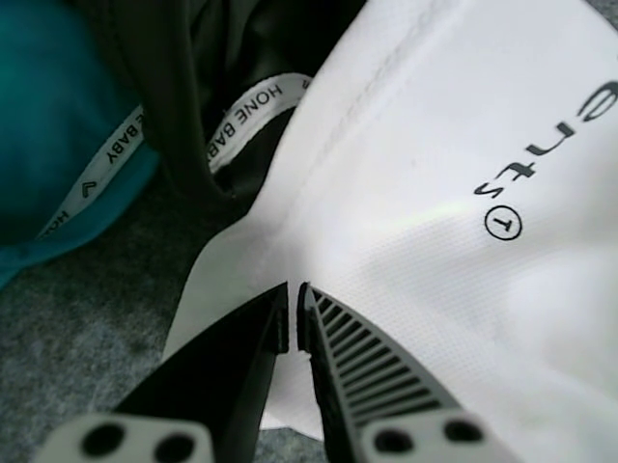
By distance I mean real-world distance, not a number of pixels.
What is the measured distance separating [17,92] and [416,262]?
0.433 feet

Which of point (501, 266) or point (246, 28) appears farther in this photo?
point (501, 266)

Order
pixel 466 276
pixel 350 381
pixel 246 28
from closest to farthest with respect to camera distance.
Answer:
pixel 350 381, pixel 246 28, pixel 466 276

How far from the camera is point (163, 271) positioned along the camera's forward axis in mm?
139

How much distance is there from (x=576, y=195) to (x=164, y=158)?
126mm

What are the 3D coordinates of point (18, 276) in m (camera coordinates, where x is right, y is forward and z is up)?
(-0.090, 0.137, -0.014)

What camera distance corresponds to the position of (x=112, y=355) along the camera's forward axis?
0.448ft

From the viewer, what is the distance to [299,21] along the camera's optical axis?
0.398 ft

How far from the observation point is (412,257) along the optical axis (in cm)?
14.1

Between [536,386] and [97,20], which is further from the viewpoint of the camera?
[536,386]

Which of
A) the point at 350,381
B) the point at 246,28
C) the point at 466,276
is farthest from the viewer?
the point at 466,276

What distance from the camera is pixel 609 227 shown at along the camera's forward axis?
0.462ft

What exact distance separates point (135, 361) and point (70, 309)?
0.026 meters

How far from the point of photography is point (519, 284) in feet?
0.471

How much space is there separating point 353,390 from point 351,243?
0.060 meters

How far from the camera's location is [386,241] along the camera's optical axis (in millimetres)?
140

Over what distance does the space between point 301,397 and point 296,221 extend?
5.5 centimetres

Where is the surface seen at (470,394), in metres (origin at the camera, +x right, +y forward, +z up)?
(0.052, 0.140, -0.052)

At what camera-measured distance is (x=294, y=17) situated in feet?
0.395

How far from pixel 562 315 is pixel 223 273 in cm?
11.1

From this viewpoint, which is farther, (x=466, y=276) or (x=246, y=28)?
(x=466, y=276)

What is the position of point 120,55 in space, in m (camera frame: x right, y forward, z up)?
(-0.041, 0.095, 0.038)

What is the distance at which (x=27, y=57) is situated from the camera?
5.04 inches
